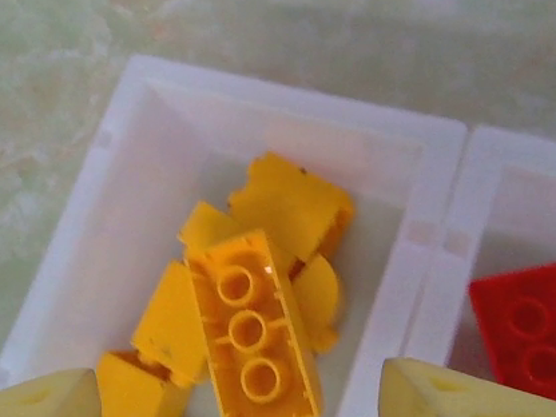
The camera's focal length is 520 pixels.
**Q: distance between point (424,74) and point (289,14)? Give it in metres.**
0.077 metres

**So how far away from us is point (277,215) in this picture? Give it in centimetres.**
20.8 centimetres

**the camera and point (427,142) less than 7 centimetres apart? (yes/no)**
no

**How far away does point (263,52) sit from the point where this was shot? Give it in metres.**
0.266 metres

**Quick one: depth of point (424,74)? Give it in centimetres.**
24.4 centimetres

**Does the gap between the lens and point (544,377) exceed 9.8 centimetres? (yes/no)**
yes

